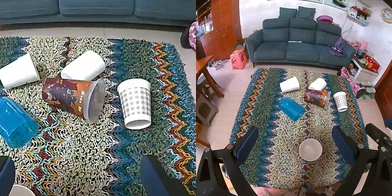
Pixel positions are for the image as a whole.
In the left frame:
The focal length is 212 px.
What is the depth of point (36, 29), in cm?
165.6
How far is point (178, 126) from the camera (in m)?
0.417
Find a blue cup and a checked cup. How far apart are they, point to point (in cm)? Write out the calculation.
Blue cup: at (12, 121), depth: about 36.6 cm
Checked cup: at (134, 102), depth: about 38.6 cm
Gap across the image: about 22.8 cm
Depth gap = 38.6 - 36.6 = 2.0 cm
Total distance = sqrt(gap across the image^2 + depth gap^2) = sqrt(22.8^2 + 2.0^2) = 22.9 cm
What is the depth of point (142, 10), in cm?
139.2
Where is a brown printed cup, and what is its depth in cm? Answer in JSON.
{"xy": [73, 97], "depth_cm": 38.9}
